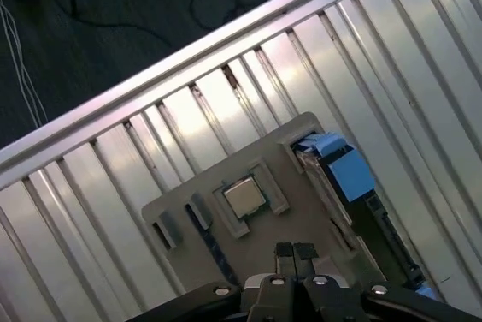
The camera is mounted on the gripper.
the small silver chip z-depth: 34.1 cm
the small silver chip - width: 3.3 cm
